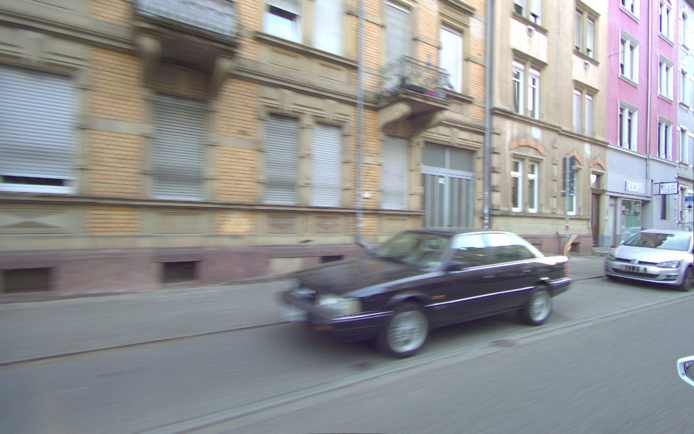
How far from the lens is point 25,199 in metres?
5.78

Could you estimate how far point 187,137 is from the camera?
731 centimetres

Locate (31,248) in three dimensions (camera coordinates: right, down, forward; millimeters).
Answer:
(-5185, 451, 5810)

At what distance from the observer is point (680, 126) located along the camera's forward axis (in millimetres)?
22800

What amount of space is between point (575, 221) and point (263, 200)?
14.1m

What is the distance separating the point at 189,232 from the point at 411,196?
605 centimetres

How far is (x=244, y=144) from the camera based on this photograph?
25.5ft

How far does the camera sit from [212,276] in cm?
725

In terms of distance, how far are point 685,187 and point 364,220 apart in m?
22.5

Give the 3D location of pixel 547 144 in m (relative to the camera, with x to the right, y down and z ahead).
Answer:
(7.88, -2.89, 14.14)

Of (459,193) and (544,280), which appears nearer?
(544,280)

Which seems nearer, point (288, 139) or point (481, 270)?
point (481, 270)

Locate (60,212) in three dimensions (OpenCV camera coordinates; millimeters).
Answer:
(-4941, -114, 6079)

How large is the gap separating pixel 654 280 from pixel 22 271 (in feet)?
44.4

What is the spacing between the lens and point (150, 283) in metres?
6.62

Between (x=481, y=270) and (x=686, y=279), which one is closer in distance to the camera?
(x=481, y=270)

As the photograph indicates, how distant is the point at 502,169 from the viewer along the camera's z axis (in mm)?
12548

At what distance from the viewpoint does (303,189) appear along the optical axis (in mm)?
8512

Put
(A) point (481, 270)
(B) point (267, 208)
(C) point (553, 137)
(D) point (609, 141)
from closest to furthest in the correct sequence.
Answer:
(A) point (481, 270)
(B) point (267, 208)
(C) point (553, 137)
(D) point (609, 141)

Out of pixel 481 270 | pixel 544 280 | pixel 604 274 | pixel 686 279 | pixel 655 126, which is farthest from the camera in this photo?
pixel 655 126

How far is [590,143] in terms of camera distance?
16.3m

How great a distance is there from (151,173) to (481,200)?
9.80 metres

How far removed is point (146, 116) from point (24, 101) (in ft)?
5.86
